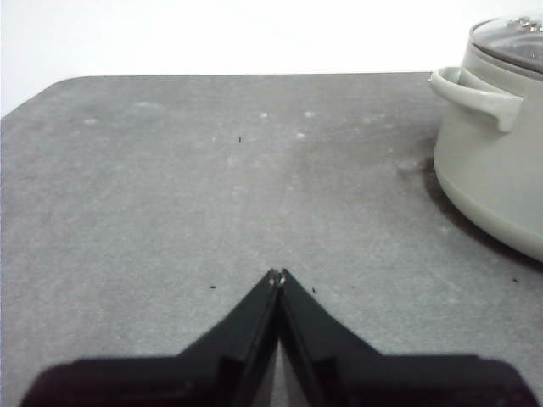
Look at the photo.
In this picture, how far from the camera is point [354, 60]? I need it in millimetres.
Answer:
Approx. 701 mm.
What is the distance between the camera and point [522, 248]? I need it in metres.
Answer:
Approx. 0.279 m.
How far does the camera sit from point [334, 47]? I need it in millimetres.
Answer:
Approx. 689 mm.
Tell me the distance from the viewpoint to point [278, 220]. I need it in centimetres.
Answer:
Approx. 34.2 cm.
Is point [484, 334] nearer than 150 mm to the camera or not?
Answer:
No.
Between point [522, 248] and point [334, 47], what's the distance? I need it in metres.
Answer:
Approx. 0.519 m.
